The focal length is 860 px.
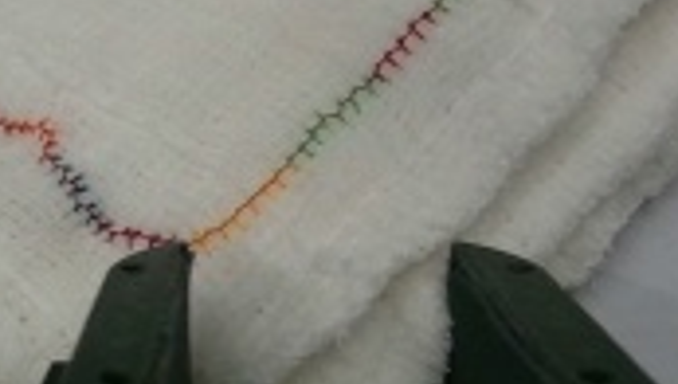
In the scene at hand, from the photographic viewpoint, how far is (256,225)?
3.72 inches

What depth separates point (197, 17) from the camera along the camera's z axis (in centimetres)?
11.3

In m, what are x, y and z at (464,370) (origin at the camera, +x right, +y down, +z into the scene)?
(0.012, 0.018, 0.086)

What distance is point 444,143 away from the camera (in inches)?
3.85

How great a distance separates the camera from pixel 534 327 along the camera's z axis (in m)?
0.08

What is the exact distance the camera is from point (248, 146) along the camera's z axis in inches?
3.91

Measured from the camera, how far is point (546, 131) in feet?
0.34

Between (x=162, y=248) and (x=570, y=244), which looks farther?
(x=570, y=244)

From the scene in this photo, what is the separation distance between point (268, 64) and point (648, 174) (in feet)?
0.18

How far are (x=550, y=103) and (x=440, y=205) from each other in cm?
2.5

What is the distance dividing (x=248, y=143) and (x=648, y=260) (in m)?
0.06

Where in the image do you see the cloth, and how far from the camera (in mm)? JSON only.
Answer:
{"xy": [299, 25], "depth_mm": 108}

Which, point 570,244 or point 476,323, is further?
point 570,244

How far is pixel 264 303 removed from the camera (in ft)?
0.29

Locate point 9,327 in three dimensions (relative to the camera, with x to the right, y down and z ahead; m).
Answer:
(-0.038, 0.015, 0.093)

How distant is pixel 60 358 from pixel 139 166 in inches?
0.97

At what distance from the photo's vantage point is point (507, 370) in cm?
7.6
